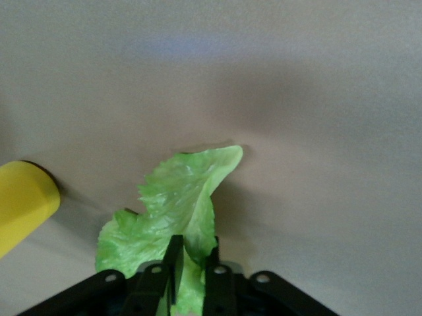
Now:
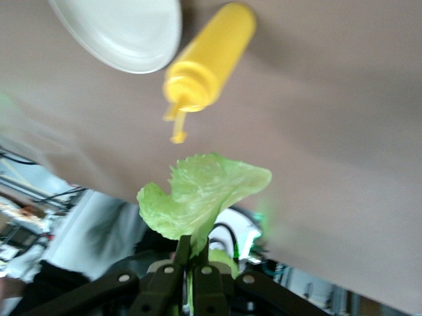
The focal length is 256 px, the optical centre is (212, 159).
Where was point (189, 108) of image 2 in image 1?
moved
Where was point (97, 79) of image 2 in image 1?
out of view
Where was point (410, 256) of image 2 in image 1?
out of view
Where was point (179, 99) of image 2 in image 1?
moved
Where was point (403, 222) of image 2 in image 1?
out of view
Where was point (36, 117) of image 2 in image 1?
out of view
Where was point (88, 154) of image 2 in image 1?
out of view
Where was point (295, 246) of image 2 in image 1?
out of view
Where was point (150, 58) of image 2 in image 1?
out of view
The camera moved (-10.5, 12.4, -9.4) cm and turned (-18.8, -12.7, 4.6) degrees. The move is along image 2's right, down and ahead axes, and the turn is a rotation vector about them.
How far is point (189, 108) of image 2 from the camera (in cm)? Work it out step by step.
Same point in image 1: it moved, so can't triangulate
Depth ≈ 22.5 cm
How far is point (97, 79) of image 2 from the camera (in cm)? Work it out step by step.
Same point in image 1: out of view, so can't triangulate
Depth ≈ 46.8 cm
